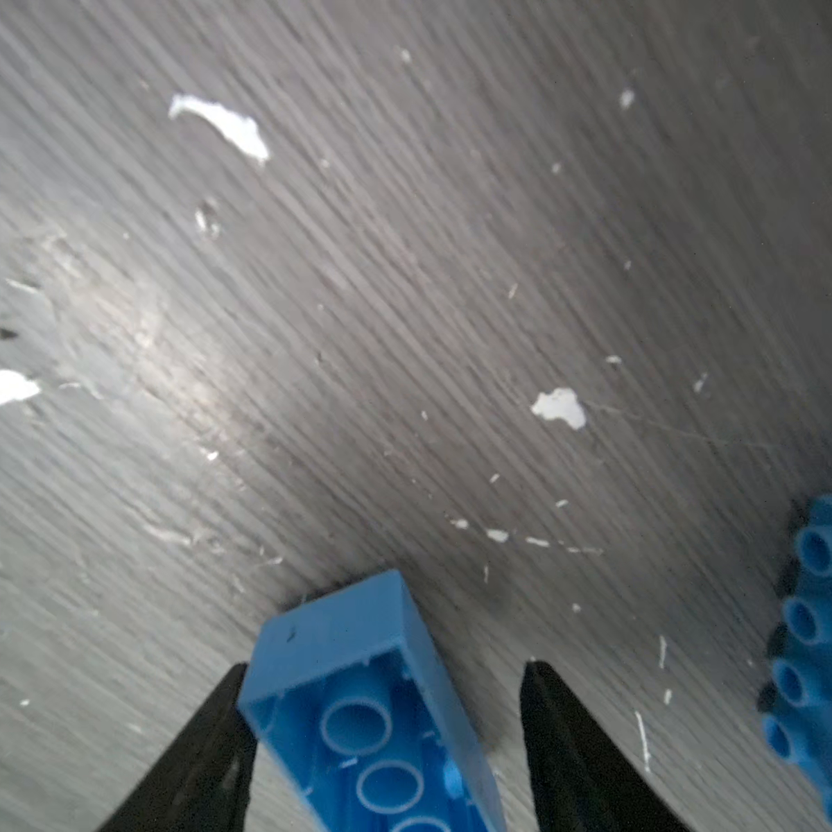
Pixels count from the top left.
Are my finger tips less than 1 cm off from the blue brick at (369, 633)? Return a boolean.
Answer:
False
